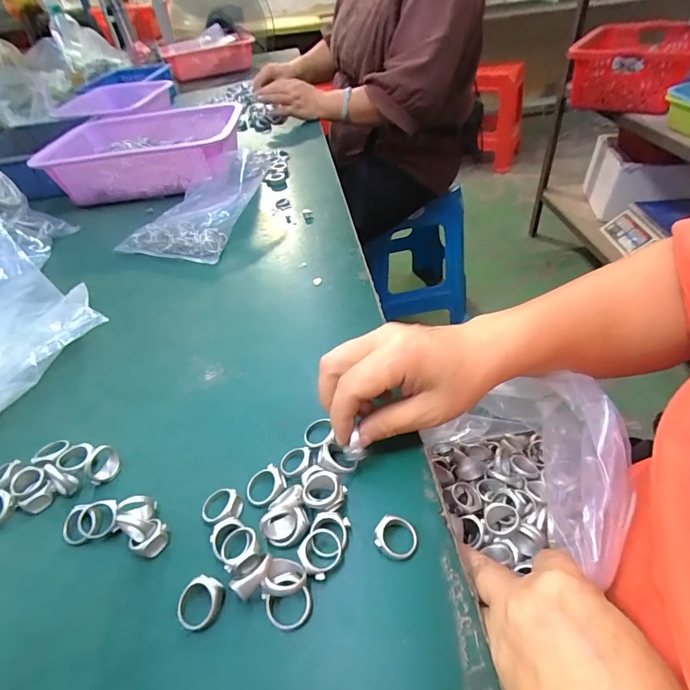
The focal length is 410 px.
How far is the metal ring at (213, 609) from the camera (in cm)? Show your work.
Endpoints: (200, 575), (200, 631)
Physical size: about 3.0 cm
Size in pixels = 631 - 575 = 56 px
Distance = focal length * physical size / size in pixels = 410 * 3.0 / 56 = 22.0 cm
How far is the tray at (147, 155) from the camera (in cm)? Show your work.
Endpoints: (27, 164), (237, 135)
Physical size: about 36.6 cm
Size in pixels = sqrt((237 - 27)^2 + (164 - 135)^2) = 212 px
Distance = focal length * physical size / size in pixels = 410 * 36.6 / 212 = 70.8 cm
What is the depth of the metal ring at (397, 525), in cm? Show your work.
Endpoints: (396, 515), (396, 561)
Physical size: about 2.6 cm
Size in pixels = 561 - 515 = 46 px
Distance = focal length * physical size / size in pixels = 410 * 2.6 / 46 = 23.2 cm
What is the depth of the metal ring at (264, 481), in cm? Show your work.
Endpoints: (248, 502), (281, 472)
Physical size: about 2.9 cm
Size in pixels = sqrt((281 - 248)^2 + (502 - 472)^2) = 45 px
Distance = focal length * physical size / size in pixels = 410 * 2.9 / 45 = 26.4 cm
